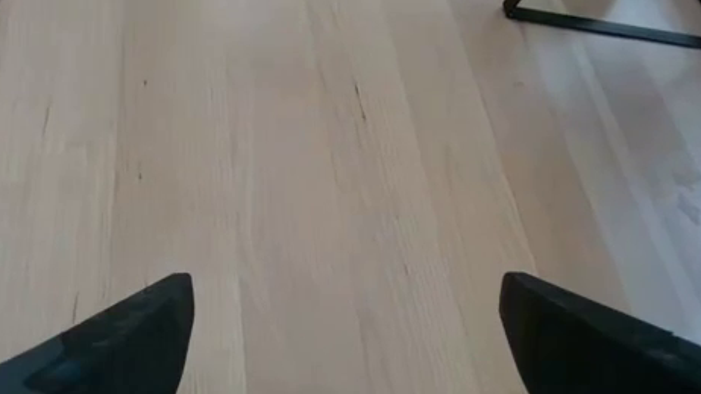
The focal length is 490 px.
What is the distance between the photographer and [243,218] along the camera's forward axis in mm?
200

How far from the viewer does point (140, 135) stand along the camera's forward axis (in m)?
0.202

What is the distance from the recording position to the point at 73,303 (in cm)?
16.2

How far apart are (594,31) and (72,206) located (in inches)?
13.46

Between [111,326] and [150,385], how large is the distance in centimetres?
1.3

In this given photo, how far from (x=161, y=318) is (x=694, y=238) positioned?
0.303 m

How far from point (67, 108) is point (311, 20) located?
13.5 cm

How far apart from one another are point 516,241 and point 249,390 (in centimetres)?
14.5

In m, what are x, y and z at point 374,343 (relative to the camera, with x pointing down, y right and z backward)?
(0.058, 0.009, -0.195)

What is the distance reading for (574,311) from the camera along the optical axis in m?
0.087

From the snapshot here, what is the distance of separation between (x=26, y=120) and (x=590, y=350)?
20.7 centimetres

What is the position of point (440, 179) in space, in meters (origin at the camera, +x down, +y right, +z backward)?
(-0.008, 0.043, -0.248)

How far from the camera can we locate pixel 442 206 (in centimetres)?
24.0

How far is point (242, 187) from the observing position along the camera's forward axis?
20.7cm

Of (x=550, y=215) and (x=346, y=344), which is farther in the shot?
(x=550, y=215)

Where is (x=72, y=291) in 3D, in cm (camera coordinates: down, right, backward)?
(3.4, -9.9, -16.3)

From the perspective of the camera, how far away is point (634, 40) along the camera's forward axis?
36.9 centimetres

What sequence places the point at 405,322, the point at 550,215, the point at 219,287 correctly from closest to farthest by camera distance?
1. the point at 219,287
2. the point at 405,322
3. the point at 550,215

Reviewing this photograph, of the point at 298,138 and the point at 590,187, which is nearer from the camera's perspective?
the point at 298,138

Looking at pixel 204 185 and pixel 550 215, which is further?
pixel 550 215

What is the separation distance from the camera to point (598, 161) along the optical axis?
29.5 cm

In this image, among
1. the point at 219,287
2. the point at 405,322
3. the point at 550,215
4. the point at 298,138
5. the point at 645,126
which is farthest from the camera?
the point at 645,126

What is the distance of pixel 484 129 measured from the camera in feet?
0.902
